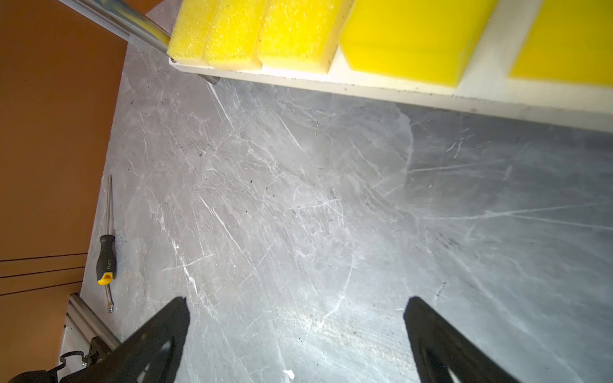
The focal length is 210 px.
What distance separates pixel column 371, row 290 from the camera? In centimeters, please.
About 19 cm from the camera.

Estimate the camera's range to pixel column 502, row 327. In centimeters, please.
The camera is 15 cm from pixel column 502, row 327.

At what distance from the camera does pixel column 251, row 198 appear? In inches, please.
11 in.

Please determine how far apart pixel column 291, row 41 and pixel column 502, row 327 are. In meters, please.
About 0.25 m apart.

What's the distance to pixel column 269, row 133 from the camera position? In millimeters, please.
It's 282 mm away.

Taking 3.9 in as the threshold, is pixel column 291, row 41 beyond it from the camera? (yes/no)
yes

